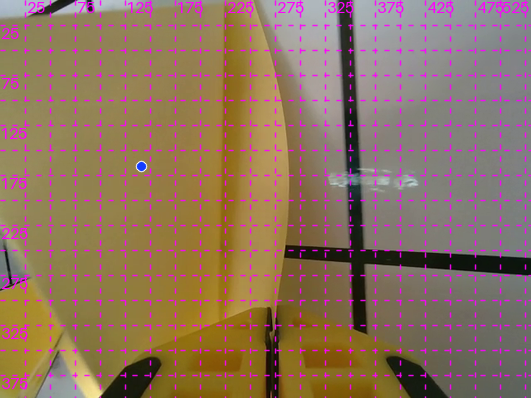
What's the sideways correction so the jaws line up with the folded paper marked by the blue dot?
left by 38 millimeters
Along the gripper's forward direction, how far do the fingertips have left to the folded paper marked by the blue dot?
about 22 millimeters
